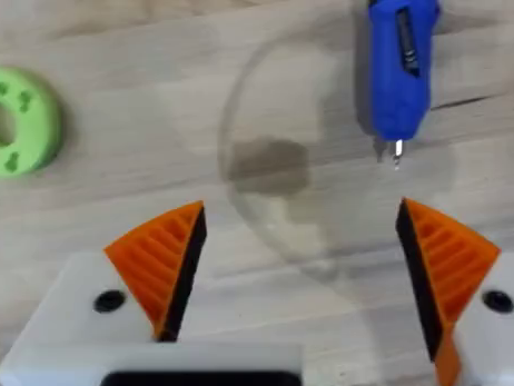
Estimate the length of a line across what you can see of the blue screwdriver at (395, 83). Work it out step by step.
Actual size ~ 4.4 cm
Opposite edges: (371, 83), (430, 83)
Apparent size = 430 - 371 = 59 px
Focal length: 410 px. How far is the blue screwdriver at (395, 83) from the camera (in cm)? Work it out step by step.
Depth = focal length * actual size / apparent size = 410 * 4.4 / 59 = 30.6 cm
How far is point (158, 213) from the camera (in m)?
0.367
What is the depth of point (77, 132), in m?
0.351
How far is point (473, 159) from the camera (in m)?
0.360
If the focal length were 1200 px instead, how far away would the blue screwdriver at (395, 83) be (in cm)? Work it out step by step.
Depth = focal length * actual size / apparent size = 1200 * 4.4 / 59 = 89.5 cm
